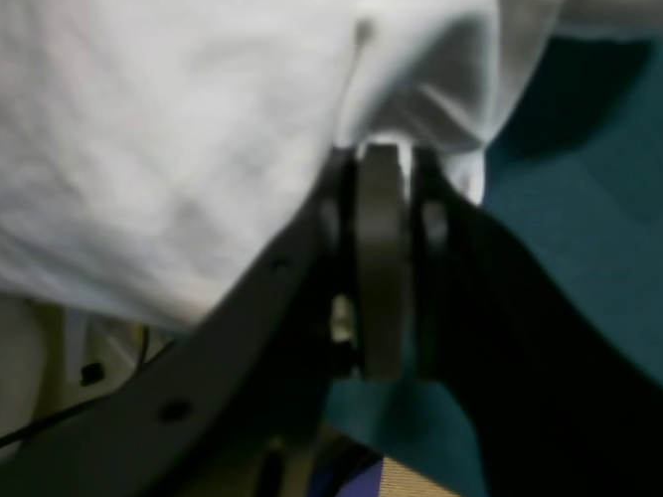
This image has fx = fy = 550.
(1) Can you tell me whether the spot at pixel 286,249 or the spot at pixel 87,431 is closer to the camera?
Solution: The spot at pixel 87,431
(2) Can you tell me whether the spot at pixel 545,112 or the spot at pixel 77,455 is closer to the camera?
Solution: The spot at pixel 77,455
(3) Can you tell me whether the spot at pixel 391,331 or the spot at pixel 264,333 is closer to the camera?
Solution: The spot at pixel 264,333
(4) Between the spot at pixel 286,249 and the spot at pixel 182,364, how far is it?
Solution: 2.5 centimeters
(5) Looking at this photo, what's the depth of the spot at pixel 182,364?
Solution: 6.7 centimeters
